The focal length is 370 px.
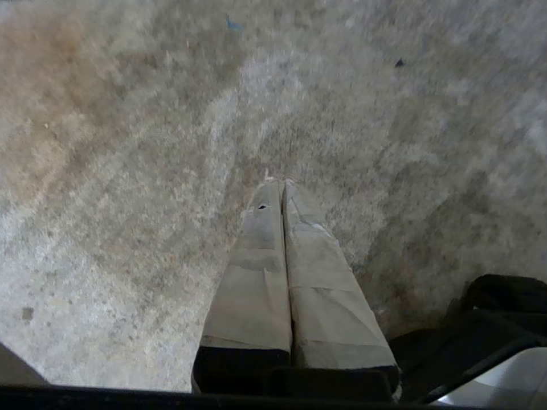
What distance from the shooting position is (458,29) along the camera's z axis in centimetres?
53.2

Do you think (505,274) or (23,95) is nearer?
(23,95)

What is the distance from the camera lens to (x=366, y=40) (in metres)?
0.53

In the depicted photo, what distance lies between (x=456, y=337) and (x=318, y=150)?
11.57 inches

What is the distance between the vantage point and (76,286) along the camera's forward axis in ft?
1.81

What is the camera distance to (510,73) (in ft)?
1.77

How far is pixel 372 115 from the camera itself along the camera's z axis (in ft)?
1.77

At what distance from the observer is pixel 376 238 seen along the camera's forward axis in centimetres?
56.1

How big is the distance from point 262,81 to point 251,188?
15.4cm

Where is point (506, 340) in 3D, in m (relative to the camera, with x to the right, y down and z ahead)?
(0.199, 0.117, 0.328)

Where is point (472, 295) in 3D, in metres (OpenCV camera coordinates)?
(0.285, 0.131, 0.548)

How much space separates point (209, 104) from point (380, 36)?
0.26 meters

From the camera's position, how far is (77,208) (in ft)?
1.76

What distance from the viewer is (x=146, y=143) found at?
0.53 metres

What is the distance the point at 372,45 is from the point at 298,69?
10.7 cm

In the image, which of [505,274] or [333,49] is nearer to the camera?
[333,49]

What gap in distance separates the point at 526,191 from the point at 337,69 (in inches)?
12.86

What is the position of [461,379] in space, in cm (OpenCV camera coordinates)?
(16.1, 15.1, 32.5)

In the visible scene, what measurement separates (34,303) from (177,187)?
0.30 meters

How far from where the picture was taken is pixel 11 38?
0.51 meters

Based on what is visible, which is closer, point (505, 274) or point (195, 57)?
point (195, 57)
